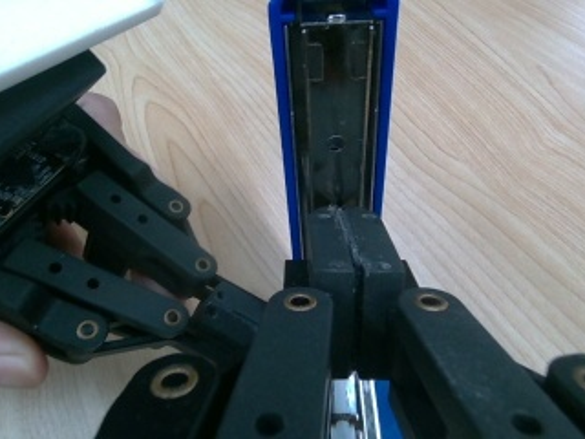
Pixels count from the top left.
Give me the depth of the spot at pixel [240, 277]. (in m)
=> Roughly 0.187 metres
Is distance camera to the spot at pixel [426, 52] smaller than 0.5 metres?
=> Yep
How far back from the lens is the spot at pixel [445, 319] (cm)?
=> Roughly 6.5 centimetres
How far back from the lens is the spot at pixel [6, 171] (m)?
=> Roughly 0.109 metres
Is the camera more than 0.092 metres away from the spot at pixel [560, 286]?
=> Yep
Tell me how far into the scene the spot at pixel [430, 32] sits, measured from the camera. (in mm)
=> Roughly 273 millimetres
